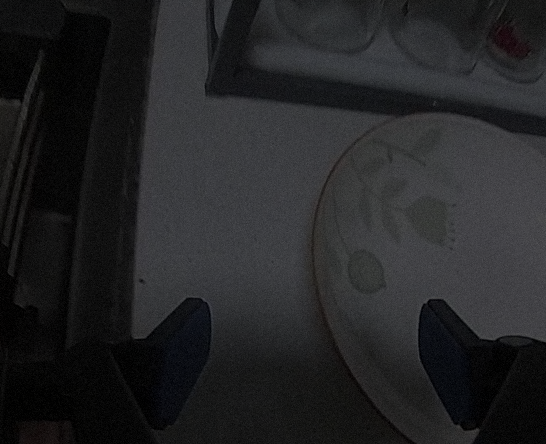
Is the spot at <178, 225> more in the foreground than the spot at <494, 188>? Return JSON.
{"value": true}
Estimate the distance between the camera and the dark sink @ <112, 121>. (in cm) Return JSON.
{"value_cm": 27.3}
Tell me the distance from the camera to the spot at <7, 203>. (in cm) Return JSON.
{"value_cm": 25.4}
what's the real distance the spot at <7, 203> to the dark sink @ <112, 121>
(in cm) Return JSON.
{"value_cm": 6.4}
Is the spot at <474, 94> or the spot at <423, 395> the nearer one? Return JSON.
{"value": "spot at <423, 395>"}
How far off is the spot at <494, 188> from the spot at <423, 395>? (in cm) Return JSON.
{"value_cm": 12.2}
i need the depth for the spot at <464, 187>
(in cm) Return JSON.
{"value_cm": 30.3}
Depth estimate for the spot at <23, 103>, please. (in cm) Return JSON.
{"value_cm": 27.8}
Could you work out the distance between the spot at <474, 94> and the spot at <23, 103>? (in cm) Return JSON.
{"value_cm": 25.4}
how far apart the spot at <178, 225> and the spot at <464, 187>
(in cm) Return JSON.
{"value_cm": 15.0}
